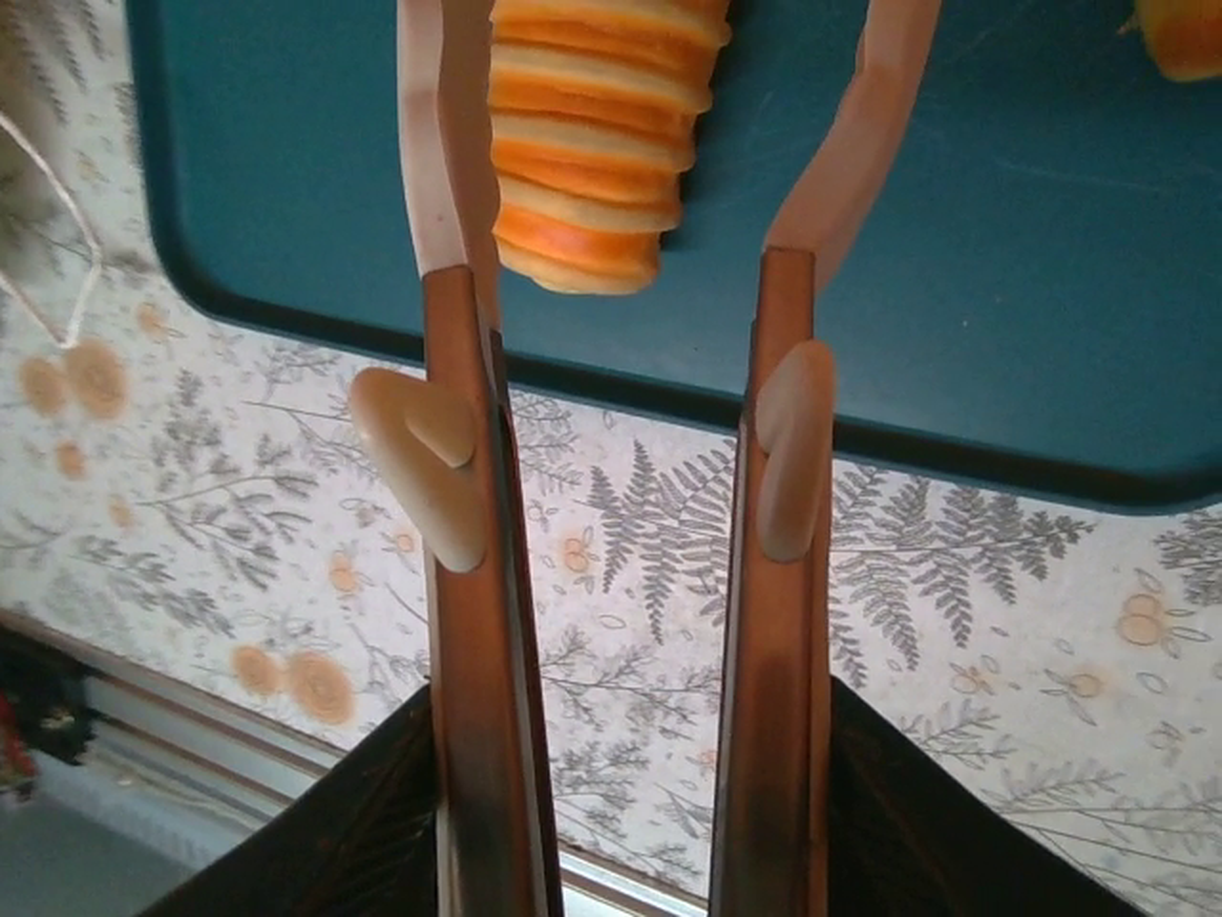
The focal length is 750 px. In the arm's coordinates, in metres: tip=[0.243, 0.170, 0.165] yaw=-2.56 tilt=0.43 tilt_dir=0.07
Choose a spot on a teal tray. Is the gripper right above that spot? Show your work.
Teal tray: pixel (1020, 314)
Where the gripper would land: (629, 714)
Error right in the image ≈ 0.055 m
Error up in the image ≈ 0.043 m
Image right, in the arm's axes = (cos(yaw), sin(yaw)) = (cos(-2.56), sin(-2.56)) = (-0.836, -0.549)
Image up, in the arm's axes = (-sin(yaw), cos(yaw)) = (0.549, -0.836)
Move = error right × image right + error up × image up = 0.055 × (-0.836, -0.549) + 0.043 × (0.549, -0.836) = (-0.022, -0.066) m
Goal = tip + move = (0.243, 0.170) + (-0.022, -0.066) = (0.221, 0.104) m
Length of the move = √((-0.022)² + (-0.066)²) = 0.070 m
Lined up (within 0.02 m)? 0.070 ≥ 0.02, so no
